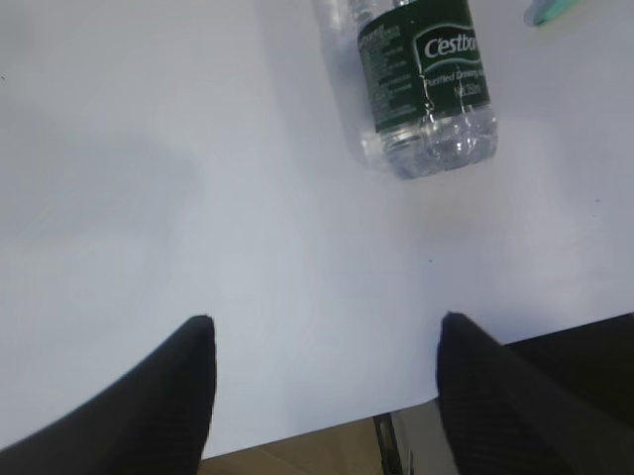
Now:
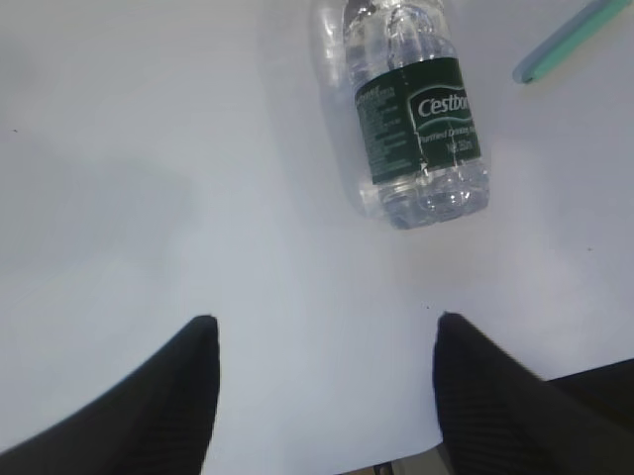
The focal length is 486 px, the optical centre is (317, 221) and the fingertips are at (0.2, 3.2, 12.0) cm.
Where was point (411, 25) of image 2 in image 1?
out of view
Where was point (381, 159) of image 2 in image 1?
[385, 106]
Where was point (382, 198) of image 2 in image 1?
[386, 147]
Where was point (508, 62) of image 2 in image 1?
[520, 3]
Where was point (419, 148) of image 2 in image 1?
[425, 93]
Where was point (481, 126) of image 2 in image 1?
[491, 72]
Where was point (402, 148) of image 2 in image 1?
[407, 93]
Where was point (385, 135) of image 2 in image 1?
[390, 78]
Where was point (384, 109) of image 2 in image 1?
[389, 50]
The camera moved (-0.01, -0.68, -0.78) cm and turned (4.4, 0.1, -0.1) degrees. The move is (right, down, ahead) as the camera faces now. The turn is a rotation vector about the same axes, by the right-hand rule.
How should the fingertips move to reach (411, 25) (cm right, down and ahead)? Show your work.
Match in image 1: out of view, so can't triangulate
Estimated depth ≈ 25.1 cm
Right of the camera = (x - centre x) · depth / focal length = (411 - 317) · 25.1 / 486 = 4.9 cm
Down from the camera = (y - centre y) · depth / focal length = (25 - 221) · 25.1 / 486 = -10.1 cm
Offset = (right, down, depth) - fingertips = (4.9, -10.1, 25.1) - (0.2, 3.2, 12.0) = (4.7, -13.3, 13.1) cm
Between the fingers? no
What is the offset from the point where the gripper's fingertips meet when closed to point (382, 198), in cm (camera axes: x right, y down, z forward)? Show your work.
Match in image 1: (386, 147)
Lens distortion: small
Without the rotation = (386, 147) rotated by (-4.4, -0.1, 0.1) degrees = (385, 185)
Parallax in y = 185 - 198 = -13 px
Pixels from centre = 185 - 221 = -36 px
Depth = (focal length · move down - pixels from centre · move ahead) / parallax = (486 · (-0.68) - (-36) · (-0.78)) / (-13) = (-330.48 - 28.08) / (-13) = -358.56 / (-13) = 27.6 cm
Right of the camera = (x - centre x) · depth / focal length = (382 - 317) · 27.6 / 486 = 3.7 cm
Down from the camera = (y - centre y) · depth / focal length = (198 - 221) · 27.6 / 486 = -1.3 cm
Offset = (right, down, depth) - fingertips = (3.7, -1.3, 27.6) - (0.2, 3.2, 12.0) = (3.5, -4.5, 15.6) cm
Between the fingers? no
